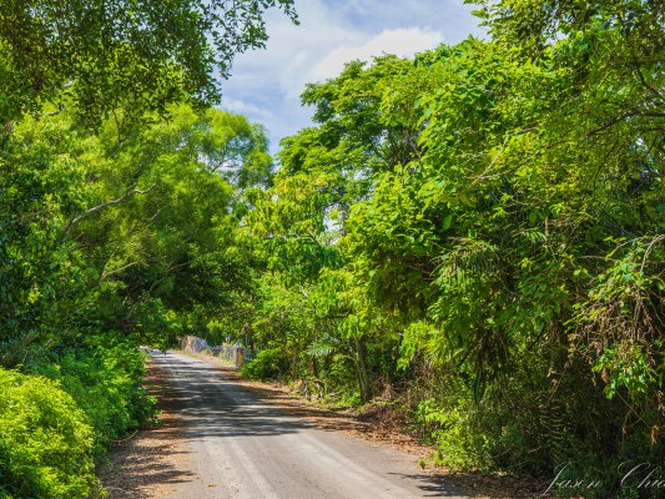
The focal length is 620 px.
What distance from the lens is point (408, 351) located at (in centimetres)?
1328

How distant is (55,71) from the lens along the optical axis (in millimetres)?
6962

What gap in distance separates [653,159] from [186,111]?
1852 cm

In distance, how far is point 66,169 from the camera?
1148cm

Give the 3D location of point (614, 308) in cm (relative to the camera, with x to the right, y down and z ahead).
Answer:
(320, 67, 705)

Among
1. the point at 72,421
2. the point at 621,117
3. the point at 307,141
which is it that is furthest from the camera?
the point at 307,141

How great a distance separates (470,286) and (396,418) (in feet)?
37.3

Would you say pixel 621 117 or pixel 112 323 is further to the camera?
pixel 112 323

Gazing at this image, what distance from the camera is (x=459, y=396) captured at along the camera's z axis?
42.4 feet

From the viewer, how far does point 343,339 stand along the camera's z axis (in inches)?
908

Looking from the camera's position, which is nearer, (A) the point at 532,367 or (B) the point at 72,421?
(B) the point at 72,421

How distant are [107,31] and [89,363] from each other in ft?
36.3

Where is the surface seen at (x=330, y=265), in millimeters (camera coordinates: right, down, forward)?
(-70, 433, 17142)

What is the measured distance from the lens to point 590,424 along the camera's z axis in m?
9.70

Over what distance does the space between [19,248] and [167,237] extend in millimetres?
11201

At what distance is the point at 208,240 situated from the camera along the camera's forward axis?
75.4 feet

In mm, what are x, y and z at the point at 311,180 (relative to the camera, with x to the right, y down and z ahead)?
(-623, -2033, 18101)

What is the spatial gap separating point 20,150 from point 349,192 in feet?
30.8

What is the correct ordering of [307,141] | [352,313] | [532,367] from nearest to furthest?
[532,367]
[352,313]
[307,141]

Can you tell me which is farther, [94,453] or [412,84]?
[94,453]

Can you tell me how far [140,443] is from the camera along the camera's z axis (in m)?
14.9

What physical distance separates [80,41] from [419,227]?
5263 mm

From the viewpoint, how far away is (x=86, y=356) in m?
17.2
